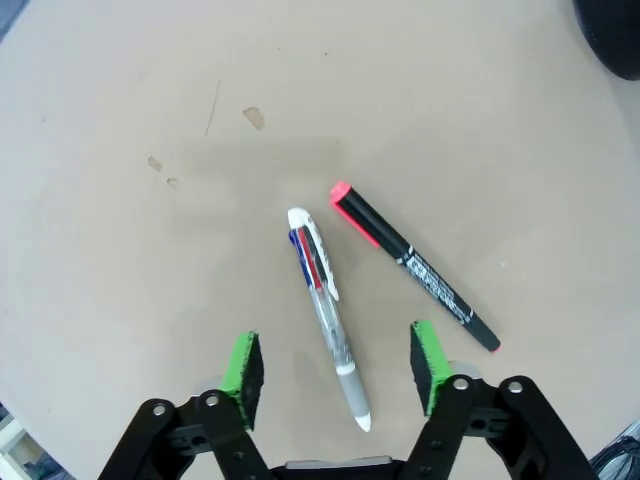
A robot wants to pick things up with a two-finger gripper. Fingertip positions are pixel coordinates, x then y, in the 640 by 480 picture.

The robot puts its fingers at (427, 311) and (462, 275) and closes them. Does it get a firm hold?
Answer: Yes

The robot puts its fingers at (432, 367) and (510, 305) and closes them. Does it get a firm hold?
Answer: No

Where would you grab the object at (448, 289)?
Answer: [[405, 295], [448, 253]]

